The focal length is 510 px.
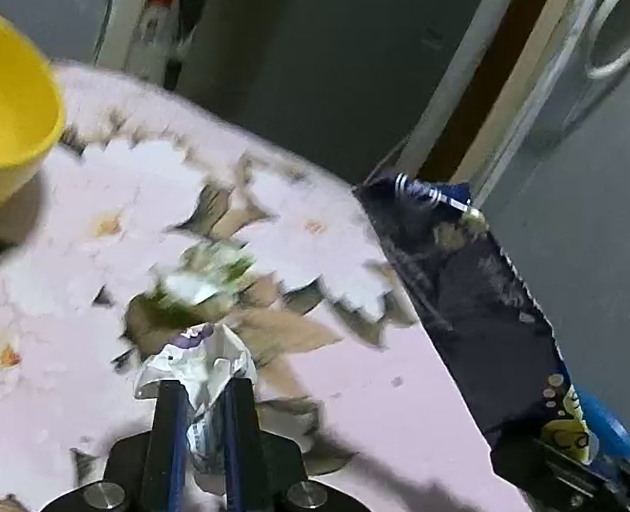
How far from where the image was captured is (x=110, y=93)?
29.6 centimetres

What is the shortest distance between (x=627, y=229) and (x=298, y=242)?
31.29 inches

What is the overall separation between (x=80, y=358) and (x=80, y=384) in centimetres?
1.2

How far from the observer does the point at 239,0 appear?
3.864ft

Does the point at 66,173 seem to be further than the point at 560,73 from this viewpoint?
No

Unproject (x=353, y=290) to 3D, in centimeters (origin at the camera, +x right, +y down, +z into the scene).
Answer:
(2.2, 1.9, 29.1)

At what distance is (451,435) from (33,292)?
0.704 ft

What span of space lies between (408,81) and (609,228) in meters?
0.627

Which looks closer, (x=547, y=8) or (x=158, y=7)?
(x=547, y=8)

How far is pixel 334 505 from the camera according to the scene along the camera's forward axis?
0.256 feet

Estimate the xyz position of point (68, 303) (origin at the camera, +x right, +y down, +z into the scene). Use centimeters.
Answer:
(-9.8, 1.9, 18.8)

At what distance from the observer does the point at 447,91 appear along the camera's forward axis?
125.5 cm

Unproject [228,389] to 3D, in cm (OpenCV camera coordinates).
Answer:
(-1.9, 3.1, 11.5)

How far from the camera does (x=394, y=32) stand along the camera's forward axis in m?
1.131

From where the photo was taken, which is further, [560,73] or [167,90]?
[167,90]

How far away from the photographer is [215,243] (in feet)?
0.836

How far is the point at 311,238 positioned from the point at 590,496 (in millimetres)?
202

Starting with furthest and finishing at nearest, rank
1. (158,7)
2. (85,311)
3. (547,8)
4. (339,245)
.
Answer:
(158,7)
(547,8)
(339,245)
(85,311)

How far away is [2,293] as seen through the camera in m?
0.168

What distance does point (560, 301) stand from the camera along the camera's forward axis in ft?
3.024

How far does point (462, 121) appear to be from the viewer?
1014 millimetres

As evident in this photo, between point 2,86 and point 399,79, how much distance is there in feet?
3.728

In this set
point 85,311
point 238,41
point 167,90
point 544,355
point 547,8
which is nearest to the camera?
point 544,355
